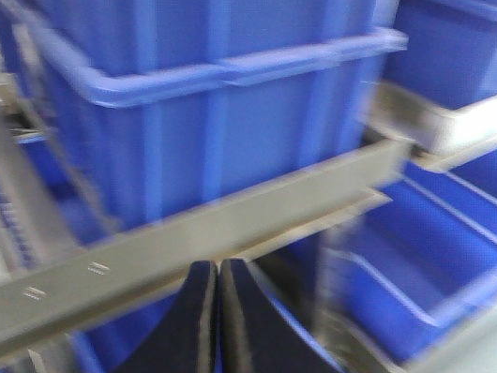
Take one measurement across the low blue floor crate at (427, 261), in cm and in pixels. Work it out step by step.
Actual size: about 35.4 cm
Edge pixels: (370, 336), (463, 214)
Apparent size = sqrt((463 - 370)^2 + (336 - 214)^2) = 153 px
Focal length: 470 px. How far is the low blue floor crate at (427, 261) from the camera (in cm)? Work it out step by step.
Distance = focal length * actual size / apparent size = 470 * 35.4 / 153 = 108.7 cm
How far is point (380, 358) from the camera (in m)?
1.06
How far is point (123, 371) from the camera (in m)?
0.07
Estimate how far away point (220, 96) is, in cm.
43.4
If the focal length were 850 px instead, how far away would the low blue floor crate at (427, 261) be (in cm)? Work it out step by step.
Distance = focal length * actual size / apparent size = 850 * 35.4 / 153 = 196.7 cm
